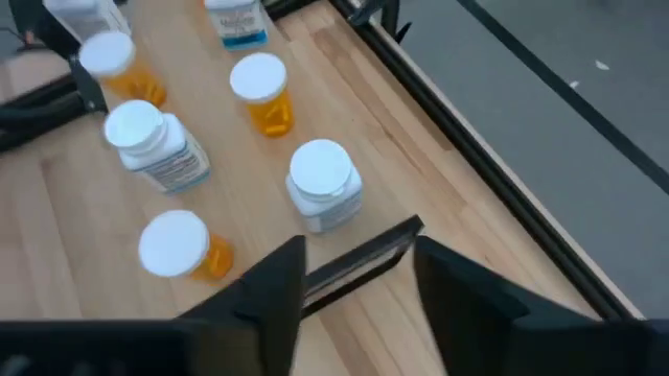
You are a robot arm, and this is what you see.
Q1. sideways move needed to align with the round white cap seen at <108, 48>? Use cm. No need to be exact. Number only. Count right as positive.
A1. -20

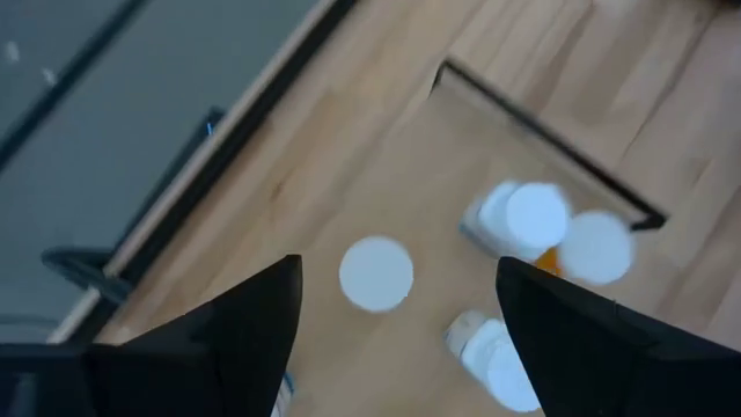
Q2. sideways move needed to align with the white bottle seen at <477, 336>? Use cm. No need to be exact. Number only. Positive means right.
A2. +5

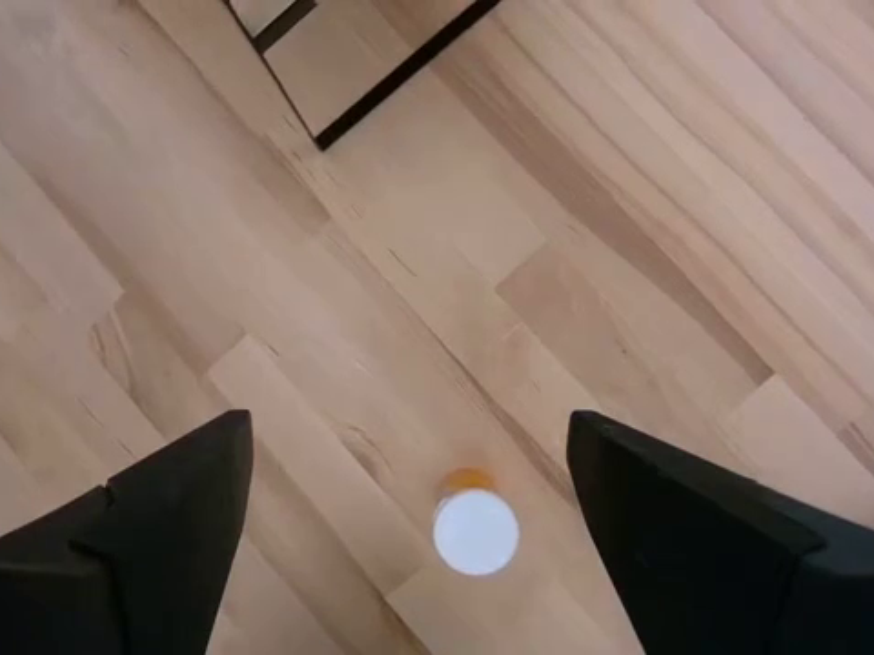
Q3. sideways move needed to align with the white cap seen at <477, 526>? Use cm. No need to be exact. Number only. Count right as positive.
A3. +5

